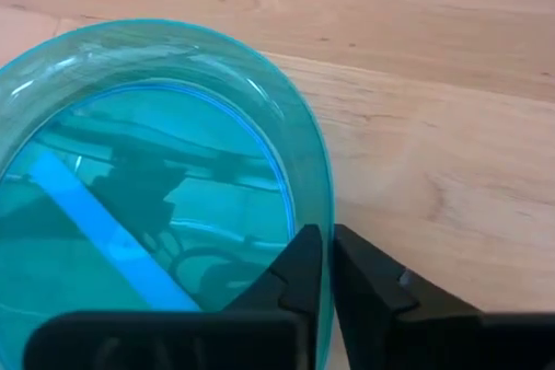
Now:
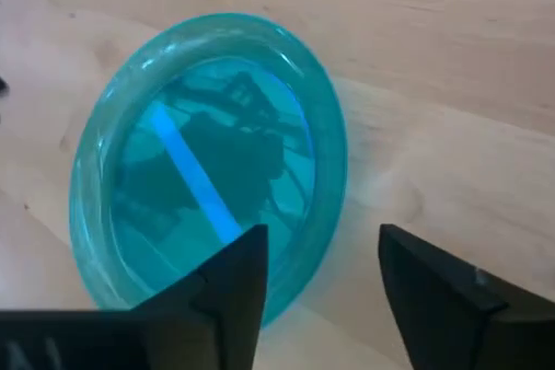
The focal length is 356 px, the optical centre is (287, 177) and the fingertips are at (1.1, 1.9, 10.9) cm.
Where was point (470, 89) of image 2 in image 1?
[466, 63]
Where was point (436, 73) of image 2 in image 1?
[426, 49]
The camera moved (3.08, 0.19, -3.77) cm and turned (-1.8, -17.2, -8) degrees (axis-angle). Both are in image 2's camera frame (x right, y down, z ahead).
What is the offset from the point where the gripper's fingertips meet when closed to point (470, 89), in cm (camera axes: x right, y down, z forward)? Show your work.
In image 1: (466, 63)
Lens distortion: small
Without the rotation = (466, 63) rotated by (1.8, 17.2, 8) degrees = (654, 62)
Disparity in x = 654 - 470 = 184 px
Pixels from centre = 654 - 287 = 367 px
Depth = (focal length × move right - pixels from centre × move ahead) / disparity = (356 × 3.08 - 367 × (-3.77)) / 184 = (1096.48 - (-1383.59)) / 184 = 2480.07 / 184 = 13.5 cm
Right of the camera = (x - centre x) × depth / focal length = (470 - 287) × 13.5 / 356 = 6.9 cm
Down from the camera = (y - centre y) × depth / focal length = (89 - 177) × 13.5 / 356 = -3.3 cm
From the fingertips = (right, down, depth) - fingertips = (6.9, -3.3, 13.5) - (1.1, 1.9, 10.9) = (5.8, -5.2, 2.6) cm
Between the fingers? no
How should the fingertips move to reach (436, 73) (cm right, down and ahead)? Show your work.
In image 1: (426, 49)
Lens distortion: small
Without the rotation = (426, 49) rotated by (1.8, 17.2, 8) degrees = (596, 42)
Disparity in x = 596 - 436 = 160 px
Pixels from centre = 596 - 287 = 309 px
Depth = (focal length × move right - pixels from centre × move ahead) / disparity = (356 × 3.08 - 309 × (-3.77)) / 160 = (1096.48 - (-1164.93)) / 160 = 2261.41 / 160 = 14.1 cm
Right of the camera = (x - centre x) × depth / focal length = (436 - 287) × 14.1 / 356 = 5.9 cm
Down from the camera = (y - centre y) × depth / focal length = (73 - 177) × 14.1 / 356 = -4.1 cm
From the fingertips = (right, down, depth) - fingertips = (5.9, -4.1, 14.1) - (1.1, 1.9, 10.9) = (4.8, -6.0, 3.2) cm
Between the fingers? no
